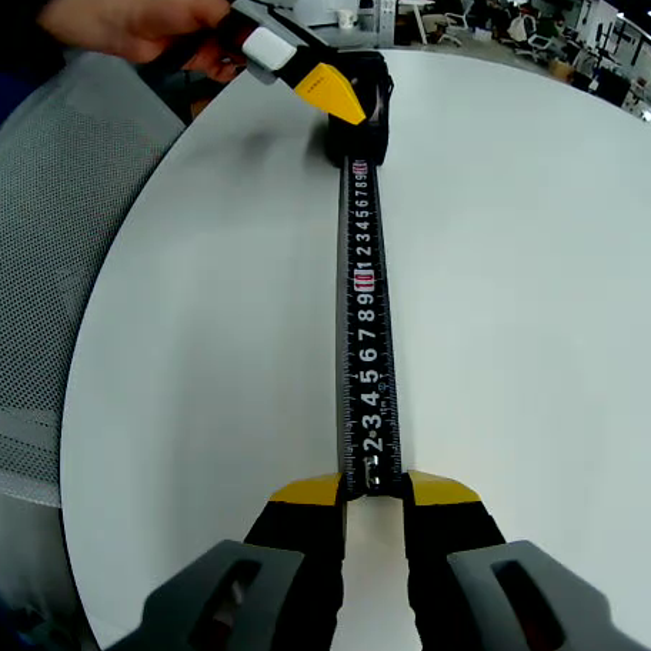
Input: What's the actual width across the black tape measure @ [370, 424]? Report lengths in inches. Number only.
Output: 0.9
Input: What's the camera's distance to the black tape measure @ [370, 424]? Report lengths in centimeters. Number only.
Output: 11.6
